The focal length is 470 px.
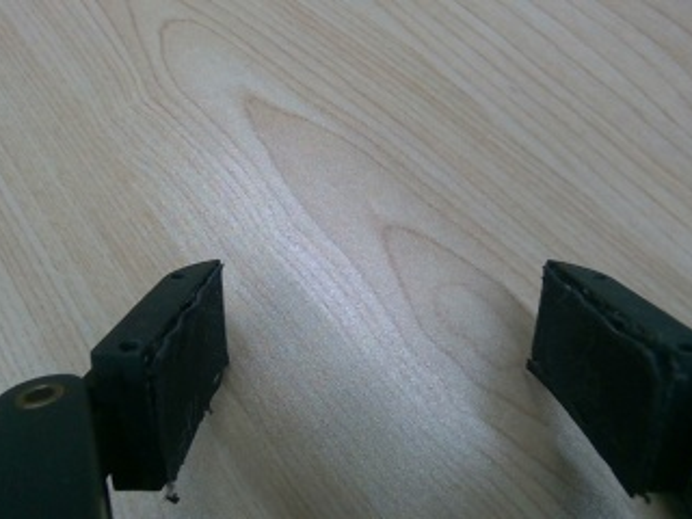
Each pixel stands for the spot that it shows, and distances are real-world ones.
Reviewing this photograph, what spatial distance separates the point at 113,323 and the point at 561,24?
0.511 ft

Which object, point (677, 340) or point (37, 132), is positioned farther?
point (37, 132)

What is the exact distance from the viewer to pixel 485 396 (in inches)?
4.09

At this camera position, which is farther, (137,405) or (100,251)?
(100,251)

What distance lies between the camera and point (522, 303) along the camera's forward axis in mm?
112

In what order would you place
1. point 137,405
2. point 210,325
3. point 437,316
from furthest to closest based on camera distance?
point 437,316 → point 210,325 → point 137,405

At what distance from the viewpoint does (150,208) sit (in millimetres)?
122

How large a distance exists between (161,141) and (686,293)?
14.1cm

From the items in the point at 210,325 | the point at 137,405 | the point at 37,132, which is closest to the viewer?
the point at 137,405

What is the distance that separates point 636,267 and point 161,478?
0.373 feet

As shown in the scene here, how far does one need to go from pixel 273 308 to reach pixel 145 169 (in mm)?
54

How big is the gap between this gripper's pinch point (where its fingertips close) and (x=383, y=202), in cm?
2.4

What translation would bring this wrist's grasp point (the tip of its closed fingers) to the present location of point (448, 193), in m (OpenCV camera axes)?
(0.019, -0.024, 0.011)

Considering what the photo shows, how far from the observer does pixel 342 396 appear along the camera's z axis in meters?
0.10

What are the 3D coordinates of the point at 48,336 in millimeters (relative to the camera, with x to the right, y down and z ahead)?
(-69, 18, 108)

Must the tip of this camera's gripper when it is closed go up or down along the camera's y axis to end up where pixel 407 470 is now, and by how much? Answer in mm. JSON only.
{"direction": "down", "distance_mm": 38}

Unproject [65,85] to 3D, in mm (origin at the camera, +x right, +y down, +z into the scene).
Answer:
(-83, -52, 138)

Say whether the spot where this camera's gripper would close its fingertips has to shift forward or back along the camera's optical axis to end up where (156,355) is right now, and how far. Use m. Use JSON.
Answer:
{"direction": "back", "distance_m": 0.048}

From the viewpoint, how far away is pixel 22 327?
0.357ft

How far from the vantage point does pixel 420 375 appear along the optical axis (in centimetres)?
10.6

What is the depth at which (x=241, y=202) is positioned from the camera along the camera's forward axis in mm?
122

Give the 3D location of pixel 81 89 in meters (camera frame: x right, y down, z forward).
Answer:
(-0.078, -0.050, 0.137)

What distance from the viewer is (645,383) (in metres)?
0.07

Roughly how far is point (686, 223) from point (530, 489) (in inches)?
3.10

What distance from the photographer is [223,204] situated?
12.2 cm

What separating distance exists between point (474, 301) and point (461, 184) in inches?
1.27
